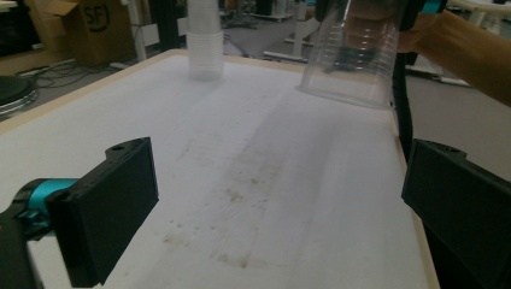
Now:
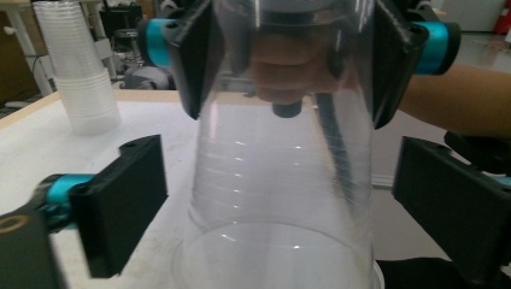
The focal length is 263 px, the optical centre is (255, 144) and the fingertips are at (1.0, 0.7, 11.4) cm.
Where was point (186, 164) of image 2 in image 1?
[272, 109]
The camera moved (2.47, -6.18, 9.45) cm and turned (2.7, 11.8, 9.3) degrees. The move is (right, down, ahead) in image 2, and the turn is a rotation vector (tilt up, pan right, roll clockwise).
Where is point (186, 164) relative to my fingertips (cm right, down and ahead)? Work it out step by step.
Same point in image 1: (272, 109)
Lens distortion: small
Without the rotation = (272, 109) rotated by (-2.7, -11.8, -9.3) degrees = (213, 123)
Disparity in y = 123 - 164 = -41 px
Pixels from centre = 123 - 144 = -21 px
Depth = (focal length · move down - pixels from centre · move ahead) / disparity = (263 · (-6.18) - (-21) · 9.45) / (-41) = (-1625.34 - (-198.45)) / (-41) = -1426.89 / (-41) = 34.8 cm
Right of the camera ≈ -9.3 cm
Down from the camera ≈ 2.6 cm
From the fingertips = (right, down, depth) - fingertips = (-9.3, 2.6, 34.8) - (1.0, 0.7, 11.4) = (-10.3, 1.9, 23.4) cm
Is that point where the fingertips would close? no
